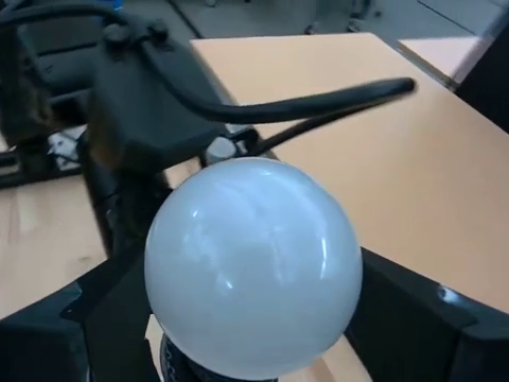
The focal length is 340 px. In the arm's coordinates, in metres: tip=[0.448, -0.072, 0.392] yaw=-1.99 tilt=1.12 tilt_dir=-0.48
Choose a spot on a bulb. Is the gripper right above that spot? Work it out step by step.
Bulb: at (252, 264)
Where the gripper would land: (248, 251)
Gap right in the picture ≈ -0.004 m
Gap up in the picture ≈ -0.018 m
Picture right, in the arm's axes = (cos(yaw), sin(yaw)) = (cos(-1.99), sin(-1.99)) = (-0.407, -0.913)
Picture up, in the arm's axes = (-sin(yaw), cos(yaw)) = (0.913, -0.407)
Move = gap right × picture right + gap up × picture up = -0.004 × (-0.407, -0.913) + (-0.018) × (0.913, -0.407) = (-0.015, 0.011) m
Target = tip + move = (0.448, -0.072) + (-0.015, 0.011) = (0.433, -0.061) m
Distance to move = √((-0.015)² + 0.011²) = 0.019 m
Lined up (within 0.02 m)? 0.019 < 0.02, so yes
